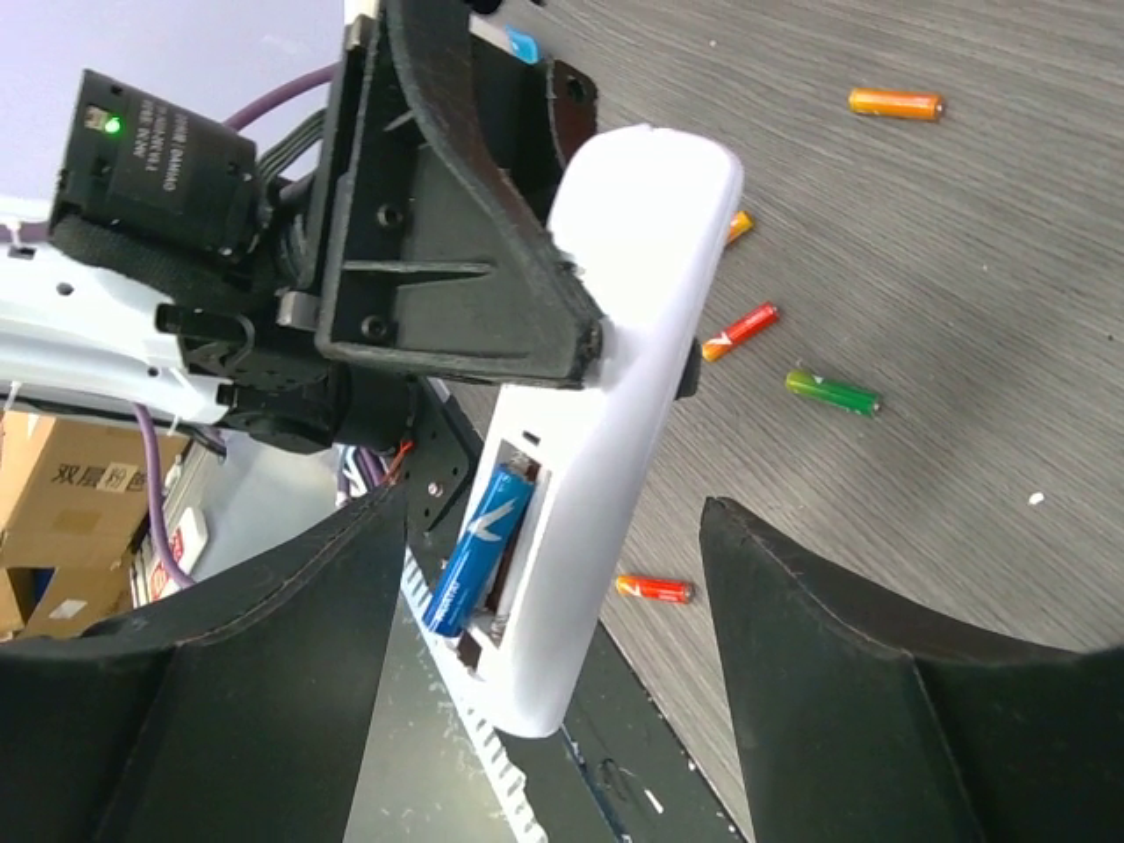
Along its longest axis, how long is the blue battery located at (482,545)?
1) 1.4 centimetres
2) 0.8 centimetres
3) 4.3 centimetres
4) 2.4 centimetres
3
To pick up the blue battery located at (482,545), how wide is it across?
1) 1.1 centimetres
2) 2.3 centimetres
1
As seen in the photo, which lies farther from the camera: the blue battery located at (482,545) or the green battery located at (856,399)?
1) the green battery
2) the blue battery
1
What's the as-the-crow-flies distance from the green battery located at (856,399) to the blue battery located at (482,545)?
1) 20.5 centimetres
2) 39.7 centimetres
1
